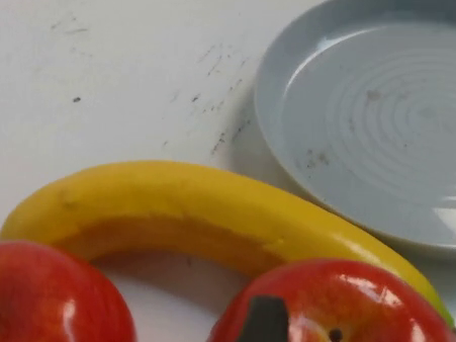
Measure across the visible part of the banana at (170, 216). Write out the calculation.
Actual span ≈ 15.0 cm
Opposite edges: (34, 192), (405, 260)
Span in pixels = √((405 − 34)² + (260 − 192)²) = 377 px
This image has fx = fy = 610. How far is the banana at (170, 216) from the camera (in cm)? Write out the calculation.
Distance from the camera = focal length × actual span / span in pixels = 610 × 15.0 / 377 = 24.3 cm
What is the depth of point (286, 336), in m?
0.092
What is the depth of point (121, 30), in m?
0.358
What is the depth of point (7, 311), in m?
0.174
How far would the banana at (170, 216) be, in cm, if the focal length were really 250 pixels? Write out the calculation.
Distance from the camera = focal length × actual span / span in pixels = 250 × 15.0 / 377 = 9.9 cm
